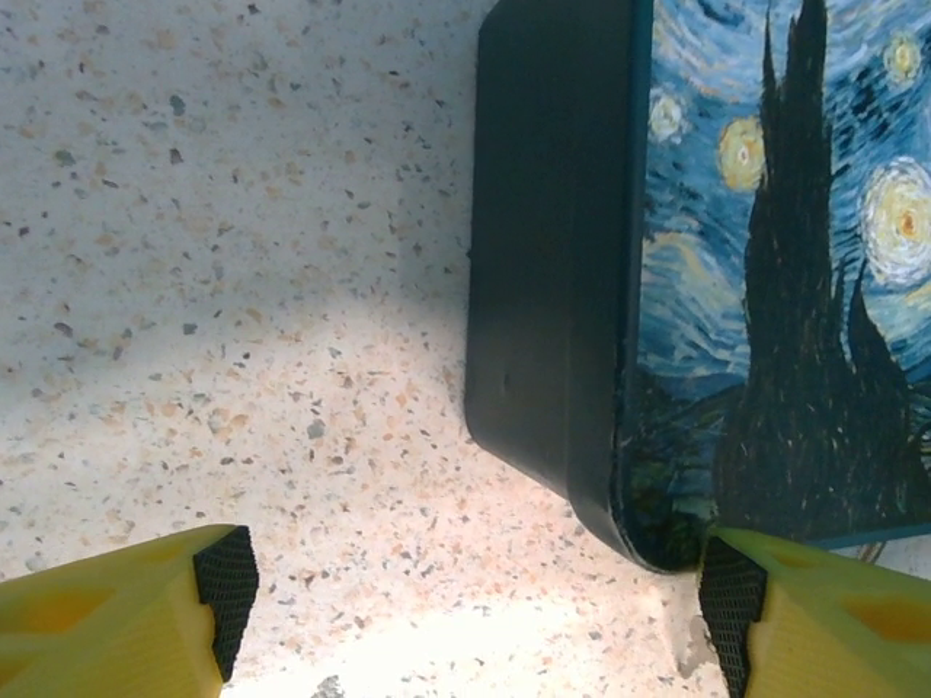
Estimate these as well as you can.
* **the Starry Night box at (553, 262) side-to-side offset from the gripper axis:** Right: 15 millimetres
* **up/down move to align with the Starry Night box at (553, 262) (tool frame):** Up: 38 millimetres
* **camera-to-Starry Night box at (553, 262) distance:** 110 millimetres
